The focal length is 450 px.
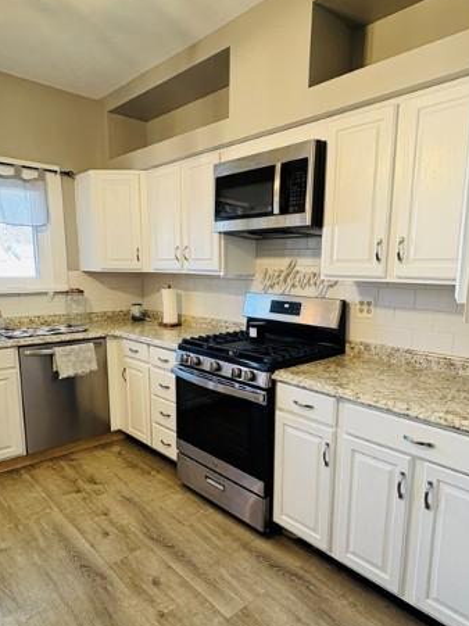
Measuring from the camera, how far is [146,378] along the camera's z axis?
3234mm

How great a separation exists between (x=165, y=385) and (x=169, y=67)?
2.22m

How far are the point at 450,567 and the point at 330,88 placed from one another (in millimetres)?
2172

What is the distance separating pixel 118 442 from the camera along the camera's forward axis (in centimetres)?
360

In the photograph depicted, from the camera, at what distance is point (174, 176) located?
3302mm

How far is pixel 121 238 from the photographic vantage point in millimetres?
3692

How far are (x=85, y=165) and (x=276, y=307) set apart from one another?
7.54 ft

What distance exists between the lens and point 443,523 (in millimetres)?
1617

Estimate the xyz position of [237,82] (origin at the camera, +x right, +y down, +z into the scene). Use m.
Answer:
(0.02, -1.34, 2.76)

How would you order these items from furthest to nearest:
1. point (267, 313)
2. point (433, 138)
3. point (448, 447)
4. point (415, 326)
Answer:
point (267, 313)
point (415, 326)
point (433, 138)
point (448, 447)

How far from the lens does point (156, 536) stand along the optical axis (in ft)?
7.68

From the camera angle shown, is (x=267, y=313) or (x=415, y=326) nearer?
(x=415, y=326)

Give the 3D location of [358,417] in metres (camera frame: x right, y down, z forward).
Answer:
(0.53, 0.45, 1.87)

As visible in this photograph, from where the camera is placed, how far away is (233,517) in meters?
2.53

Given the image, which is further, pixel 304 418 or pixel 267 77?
pixel 267 77

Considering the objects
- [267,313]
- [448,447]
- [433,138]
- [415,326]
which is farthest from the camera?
[267,313]

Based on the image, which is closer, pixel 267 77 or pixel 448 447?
pixel 448 447

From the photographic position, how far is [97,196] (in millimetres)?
3691

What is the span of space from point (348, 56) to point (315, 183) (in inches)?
32.0

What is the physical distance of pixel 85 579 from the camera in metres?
2.03

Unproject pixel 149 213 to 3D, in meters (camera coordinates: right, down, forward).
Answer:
(-0.67, -0.77, 3.60)

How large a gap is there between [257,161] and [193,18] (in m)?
0.99

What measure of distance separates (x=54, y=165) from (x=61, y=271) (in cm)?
86
